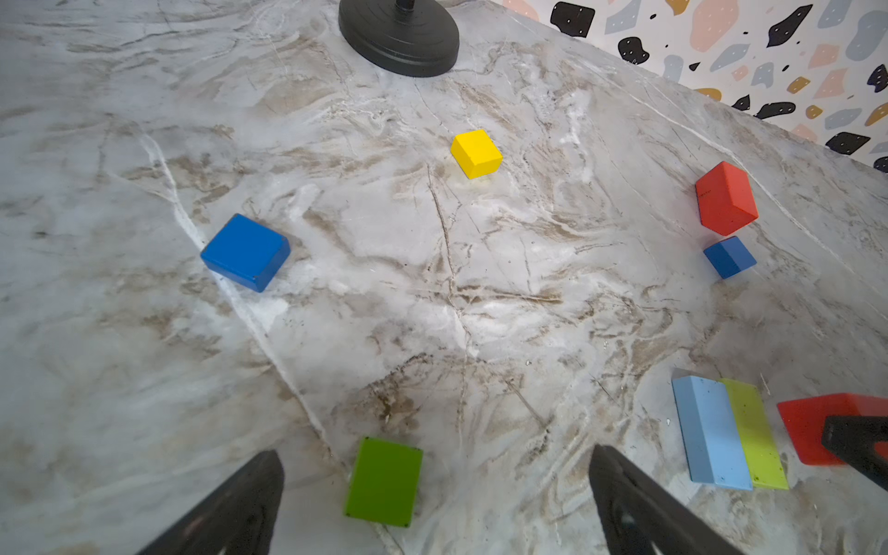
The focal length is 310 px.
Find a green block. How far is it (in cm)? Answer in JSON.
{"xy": [386, 467], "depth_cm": 14.2}
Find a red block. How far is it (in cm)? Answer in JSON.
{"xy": [729, 211], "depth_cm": 29.2}
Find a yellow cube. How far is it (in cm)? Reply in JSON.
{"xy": [473, 149], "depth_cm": 24.5}
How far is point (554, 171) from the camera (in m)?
0.28
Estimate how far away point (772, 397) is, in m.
0.24
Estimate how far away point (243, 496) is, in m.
0.08
